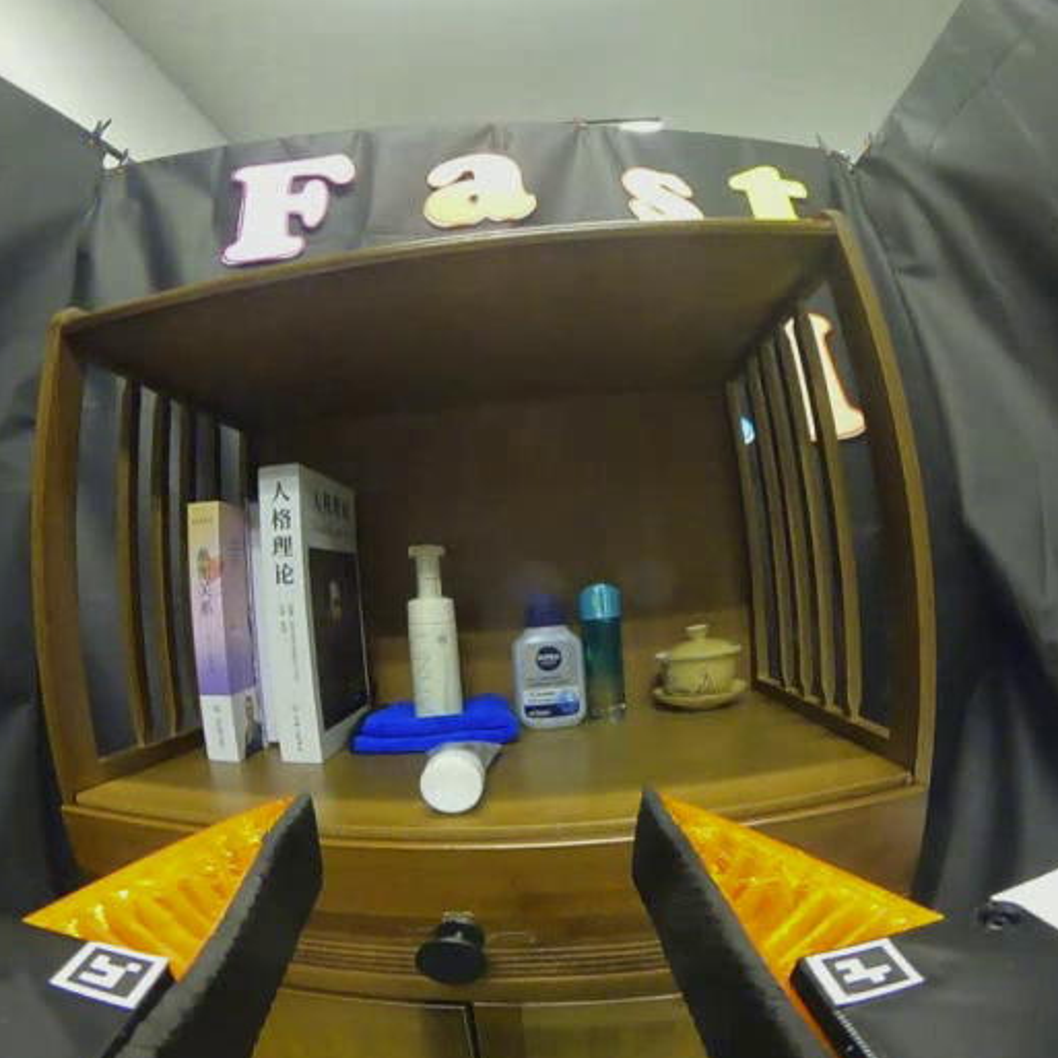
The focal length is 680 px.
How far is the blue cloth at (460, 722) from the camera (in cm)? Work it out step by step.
True size ≈ 13.1 cm
Edges: (356, 731), (517, 718)
Apparent size = √((517 − 356)² + (731 − 718)²) = 162 px
Depth = focal length × true size / apparent size = 680 × 13.1 / 162 = 55.0 cm
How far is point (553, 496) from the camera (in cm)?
69.6
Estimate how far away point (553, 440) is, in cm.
70.2
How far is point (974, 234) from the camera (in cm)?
95.8
